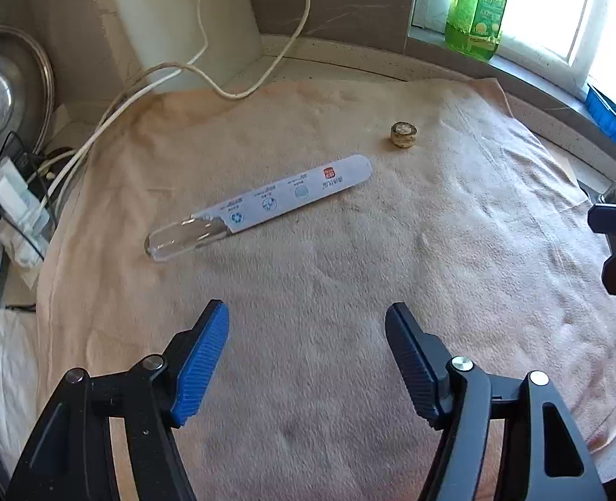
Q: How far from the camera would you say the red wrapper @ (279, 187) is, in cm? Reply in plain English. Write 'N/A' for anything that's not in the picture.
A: N/A
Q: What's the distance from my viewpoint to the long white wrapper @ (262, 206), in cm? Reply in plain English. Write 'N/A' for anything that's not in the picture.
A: Approximately 24.6 cm.
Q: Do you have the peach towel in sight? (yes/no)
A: yes
